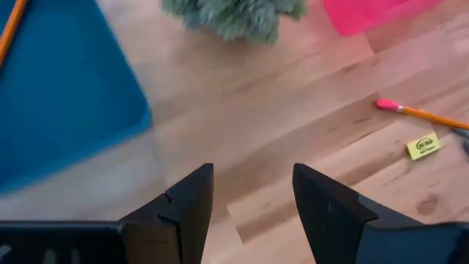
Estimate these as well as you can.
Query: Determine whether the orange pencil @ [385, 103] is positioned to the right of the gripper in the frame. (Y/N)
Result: Y
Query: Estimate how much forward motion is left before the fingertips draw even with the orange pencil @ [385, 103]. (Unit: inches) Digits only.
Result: 7.4
